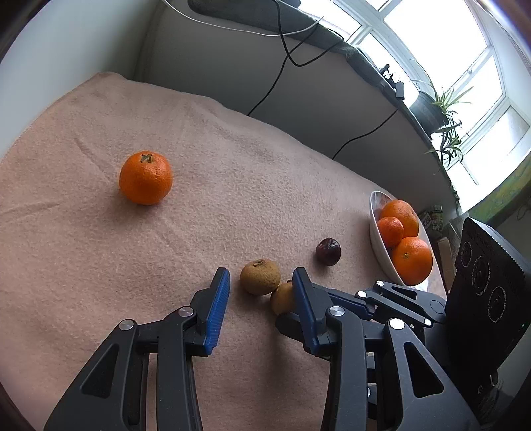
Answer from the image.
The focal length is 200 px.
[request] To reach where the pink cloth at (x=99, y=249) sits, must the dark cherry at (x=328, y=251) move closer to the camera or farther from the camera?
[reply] Closer.
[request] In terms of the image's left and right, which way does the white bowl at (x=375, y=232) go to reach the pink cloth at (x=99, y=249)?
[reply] Left.
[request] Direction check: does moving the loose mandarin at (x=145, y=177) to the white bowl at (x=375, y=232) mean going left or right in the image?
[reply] Right.
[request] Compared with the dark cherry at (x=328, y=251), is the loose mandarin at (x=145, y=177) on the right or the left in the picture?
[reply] Left.
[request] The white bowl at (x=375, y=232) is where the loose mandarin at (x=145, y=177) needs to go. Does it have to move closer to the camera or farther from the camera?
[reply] Farther.
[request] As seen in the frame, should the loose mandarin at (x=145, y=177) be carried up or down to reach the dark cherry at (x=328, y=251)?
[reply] Down.
